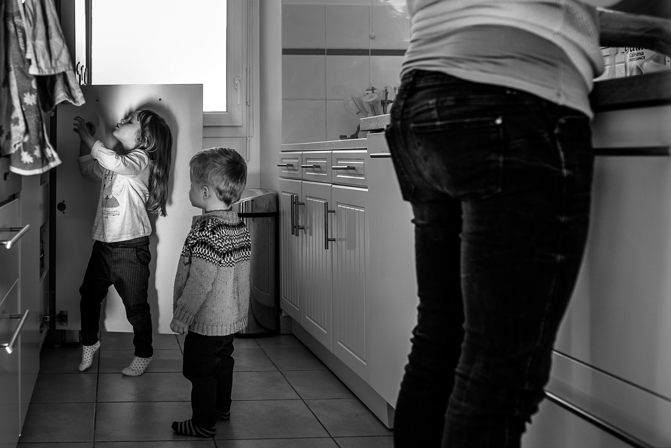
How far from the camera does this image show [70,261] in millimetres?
3058

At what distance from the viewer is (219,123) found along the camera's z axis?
13.1 ft

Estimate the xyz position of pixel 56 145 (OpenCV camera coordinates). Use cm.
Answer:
(-121, -34, 304)

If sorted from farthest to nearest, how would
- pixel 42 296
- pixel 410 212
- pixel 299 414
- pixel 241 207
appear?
1. pixel 241 207
2. pixel 42 296
3. pixel 299 414
4. pixel 410 212

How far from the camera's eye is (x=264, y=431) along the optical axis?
7.09 feet

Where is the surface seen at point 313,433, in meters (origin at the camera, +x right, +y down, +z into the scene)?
(-0.07, 0.64, 2.15)

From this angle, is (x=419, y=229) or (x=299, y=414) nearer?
(x=419, y=229)

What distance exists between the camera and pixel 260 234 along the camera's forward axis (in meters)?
3.49

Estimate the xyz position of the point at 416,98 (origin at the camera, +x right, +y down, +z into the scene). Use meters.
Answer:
(0.11, -0.17, 0.95)

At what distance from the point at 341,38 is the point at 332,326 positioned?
1.72 meters

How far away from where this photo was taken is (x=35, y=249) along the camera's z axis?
2.33m

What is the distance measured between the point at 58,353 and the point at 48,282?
0.31m

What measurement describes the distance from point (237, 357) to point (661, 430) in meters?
2.31

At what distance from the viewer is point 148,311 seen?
286 centimetres

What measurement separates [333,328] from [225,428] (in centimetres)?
62

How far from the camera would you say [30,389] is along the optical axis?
208 cm

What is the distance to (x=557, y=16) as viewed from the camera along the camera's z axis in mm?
874

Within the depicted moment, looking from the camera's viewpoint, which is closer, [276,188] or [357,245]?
[357,245]

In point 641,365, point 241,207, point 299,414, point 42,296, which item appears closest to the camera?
point 641,365

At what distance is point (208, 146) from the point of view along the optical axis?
4.00 m

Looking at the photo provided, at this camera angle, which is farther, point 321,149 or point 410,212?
point 321,149

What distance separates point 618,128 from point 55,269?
2.63 meters

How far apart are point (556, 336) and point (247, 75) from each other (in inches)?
128
